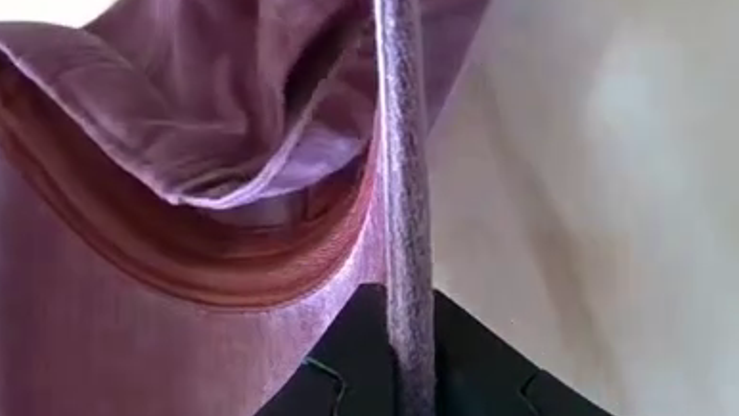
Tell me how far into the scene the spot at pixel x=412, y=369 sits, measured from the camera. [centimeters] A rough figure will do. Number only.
8

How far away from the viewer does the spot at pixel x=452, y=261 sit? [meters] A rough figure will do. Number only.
0.19

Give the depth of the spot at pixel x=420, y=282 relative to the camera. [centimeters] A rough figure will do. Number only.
8

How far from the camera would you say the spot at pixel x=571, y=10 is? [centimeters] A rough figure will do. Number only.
17

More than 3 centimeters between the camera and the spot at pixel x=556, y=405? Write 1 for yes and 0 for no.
1

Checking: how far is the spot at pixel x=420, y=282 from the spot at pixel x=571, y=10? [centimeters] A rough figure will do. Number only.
12

